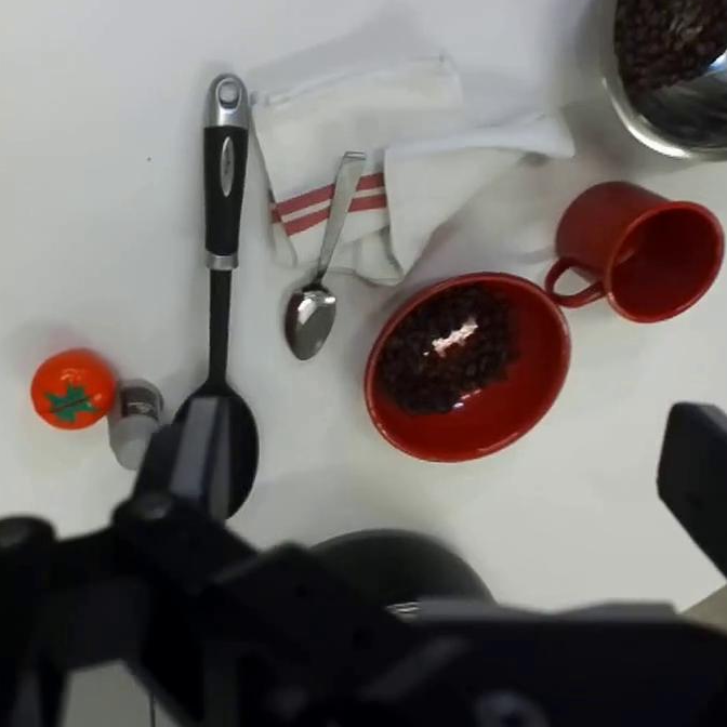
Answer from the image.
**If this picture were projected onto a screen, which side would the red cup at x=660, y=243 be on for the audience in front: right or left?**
right

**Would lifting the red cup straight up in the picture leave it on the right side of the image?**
yes

